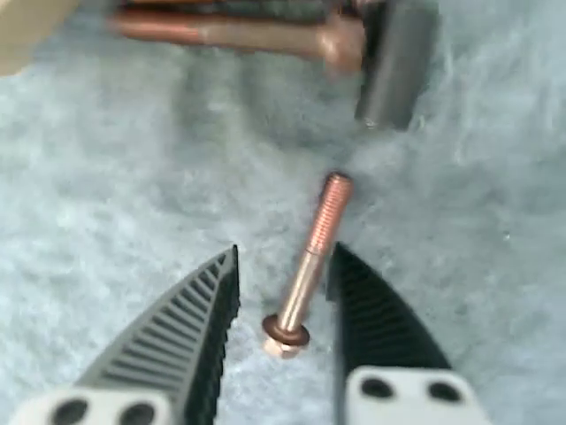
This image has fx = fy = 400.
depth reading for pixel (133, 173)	6.2 inches.
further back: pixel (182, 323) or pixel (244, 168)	Pixel (244, 168).
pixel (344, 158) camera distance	5.8 inches.
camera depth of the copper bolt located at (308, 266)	6.1 inches.
